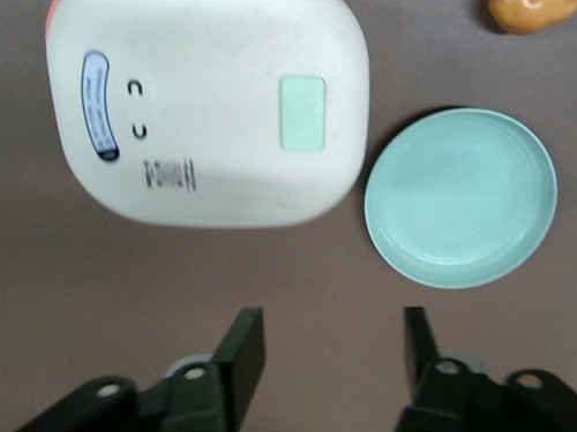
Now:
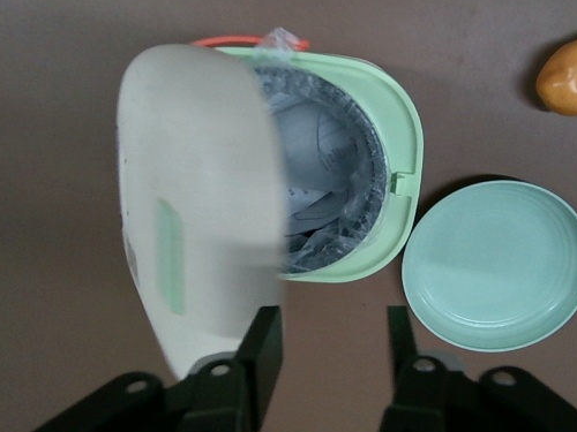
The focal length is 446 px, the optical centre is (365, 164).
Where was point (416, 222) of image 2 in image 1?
[375, 159]
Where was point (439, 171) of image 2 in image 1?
[395, 105]
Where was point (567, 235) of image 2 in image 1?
[529, 162]
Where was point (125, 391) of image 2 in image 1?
on the gripper
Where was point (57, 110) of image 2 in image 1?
out of view
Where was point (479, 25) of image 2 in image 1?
out of view
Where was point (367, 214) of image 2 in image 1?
moved
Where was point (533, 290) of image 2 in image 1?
[499, 222]
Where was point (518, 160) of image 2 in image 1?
[476, 88]
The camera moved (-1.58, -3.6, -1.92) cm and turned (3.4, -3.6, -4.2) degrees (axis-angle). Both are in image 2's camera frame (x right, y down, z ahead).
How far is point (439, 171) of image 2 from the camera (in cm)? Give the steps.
In image 1: (395, 105)
Lens distortion: small
Without the rotation = (395, 105) rotated by (-3.4, 3.6, 4.2) degrees = (426, 135)
Disparity in y = 135 − 171 = -36 px
Pixels from centre = 135 − 164 = -29 px
Depth = (focal length × move down − pixels from centre × move ahead) ÷ disparity = (446 × (-3.6) − (-29) × (-1.92)) ÷ (-36) = (-1605.6 − 55.68) ÷ (-36) = -1661.28 ÷ (-36) = 46.1 cm
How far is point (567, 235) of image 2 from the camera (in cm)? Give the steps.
In image 1: (529, 162)
Lens distortion: small
Without the rotation = (529, 162) rotated by (-3.4, 3.6, 4.2) degrees = (561, 202)
Disparity in y = 202 − 235 = -33 px
Pixels from centre = 202 − 164 = 38 px
Depth = (focal length × move down − pixels from centre × move ahead) ÷ disparity = (446 × (-3.6) − 38 × (-1.92)) ÷ (-33) = (-1605.6 − (-72.96)) ÷ (-33) = -1532.64 ÷ (-33) = 46.4 cm
